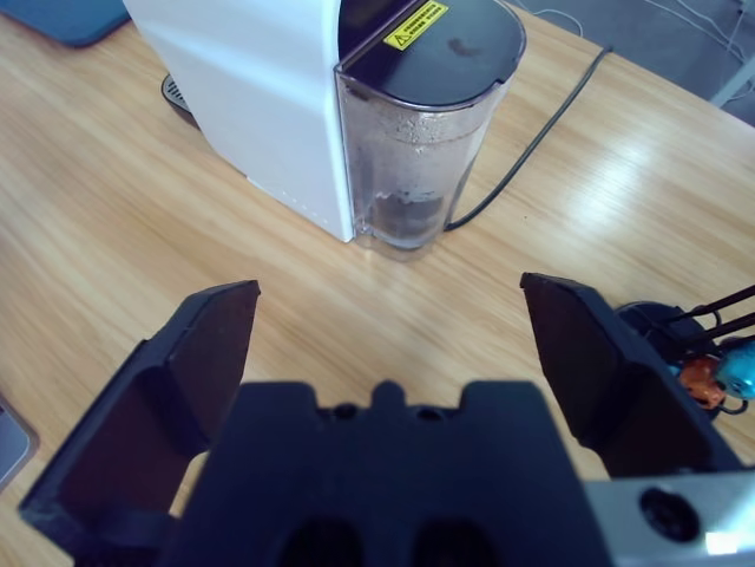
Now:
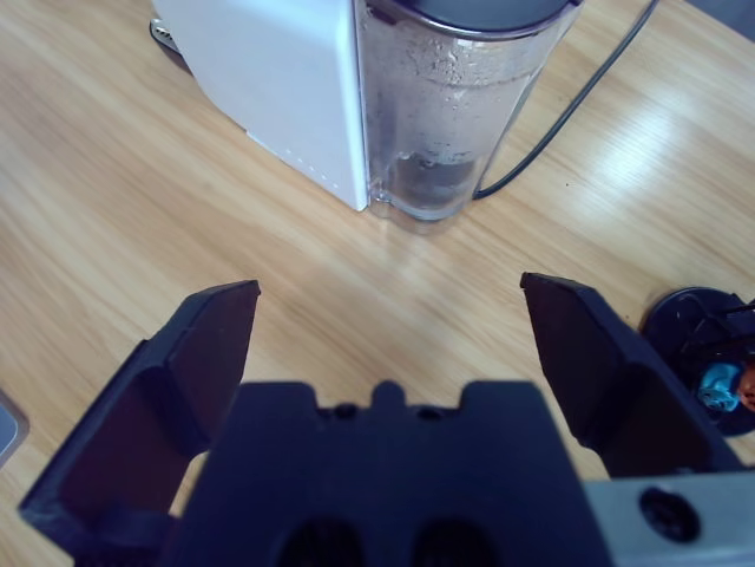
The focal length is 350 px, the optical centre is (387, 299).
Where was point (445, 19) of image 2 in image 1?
[403, 97]
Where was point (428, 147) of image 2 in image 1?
[400, 188]
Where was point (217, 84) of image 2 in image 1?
[223, 138]
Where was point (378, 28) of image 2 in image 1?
[355, 102]
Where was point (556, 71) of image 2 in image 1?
[513, 123]
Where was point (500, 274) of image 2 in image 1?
[471, 294]
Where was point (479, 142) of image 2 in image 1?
[441, 184]
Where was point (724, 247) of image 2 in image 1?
[667, 267]
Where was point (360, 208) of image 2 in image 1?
[347, 240]
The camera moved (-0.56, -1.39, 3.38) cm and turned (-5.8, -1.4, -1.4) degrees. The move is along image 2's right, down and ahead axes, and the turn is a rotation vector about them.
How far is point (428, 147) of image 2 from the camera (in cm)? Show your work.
In image 1: (400, 188)
Lens distortion: small
With the camera's turn undone = (400, 188) rotated by (5.8, 1.4, 1.4) degrees = (413, 148)
Disparity in x = 413 − 428 = -15 px
Pixels from centre = 413 − 387 = 26 px
Depth = (focal length × move right − pixels from centre × move ahead) ÷ disparity = (350 × (-0.56) − 26 × 3.38) ÷ (-15) = (-196 − 87.88) ÷ (-15) = -283.88 ÷ (-15) = 18.9 cm
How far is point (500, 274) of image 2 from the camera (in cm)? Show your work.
In image 1: (471, 294)
Lens distortion: small
With the camera's turn undone = (471, 294) rotated by (5.8, 1.4, 1.4) degrees = (481, 260)
Disparity in x = 481 − 500 = -19 px
Pixels from centre = 481 − 387 = 94 px
Depth = (focal length × move right − pixels from centre × move ahead) ÷ disparity = (350 × (-0.56) − 94 × 3.38) ÷ (-19) = (-196 − 317.72) ÷ (-19) = -513.72 ÷ (-19) = 27.0 cm
